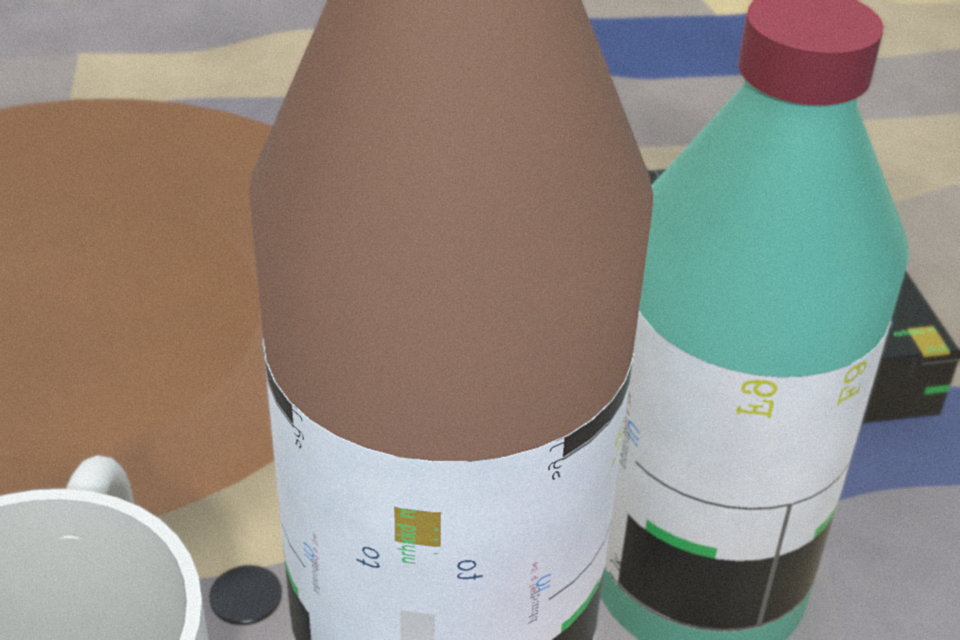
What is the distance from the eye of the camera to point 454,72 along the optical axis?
0.218 metres

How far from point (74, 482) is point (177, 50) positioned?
369 millimetres

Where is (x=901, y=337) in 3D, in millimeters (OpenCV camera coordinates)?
(144, 6, 467)

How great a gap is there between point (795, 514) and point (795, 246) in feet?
0.283

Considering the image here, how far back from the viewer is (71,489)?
1.113ft

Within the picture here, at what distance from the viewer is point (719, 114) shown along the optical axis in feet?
1.063

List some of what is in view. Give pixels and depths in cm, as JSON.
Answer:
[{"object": "bottle", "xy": [756, 338], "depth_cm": 32.0}]

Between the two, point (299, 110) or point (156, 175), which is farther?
point (156, 175)

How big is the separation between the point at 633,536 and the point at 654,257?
9.4 cm

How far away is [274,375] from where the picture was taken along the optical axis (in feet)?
0.875

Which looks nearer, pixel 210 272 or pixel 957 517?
pixel 957 517

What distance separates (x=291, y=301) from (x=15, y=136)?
373 mm

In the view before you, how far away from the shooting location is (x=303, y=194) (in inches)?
9.22

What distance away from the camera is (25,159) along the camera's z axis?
1.861ft

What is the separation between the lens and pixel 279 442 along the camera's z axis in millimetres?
280

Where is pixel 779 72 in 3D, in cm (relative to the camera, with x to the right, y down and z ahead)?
(6.5, -5.4, 29.7)

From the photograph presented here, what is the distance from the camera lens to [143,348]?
49.2 centimetres

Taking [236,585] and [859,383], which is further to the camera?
[236,585]
